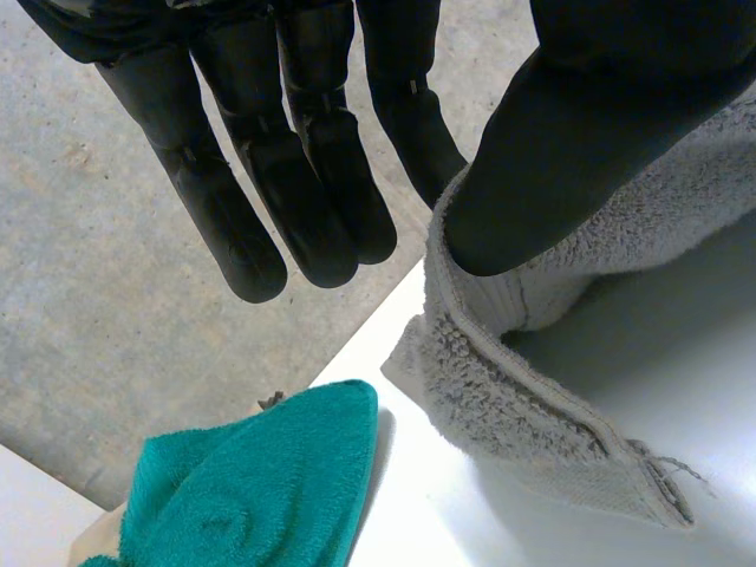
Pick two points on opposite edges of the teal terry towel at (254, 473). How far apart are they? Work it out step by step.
Actual size ≈ 17.0 cm
Edge pixels: (135, 473), (370, 473)
Apparent size = 370 - 135 = 235 px
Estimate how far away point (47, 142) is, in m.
0.547
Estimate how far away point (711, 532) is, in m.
0.165
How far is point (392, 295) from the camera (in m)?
0.661
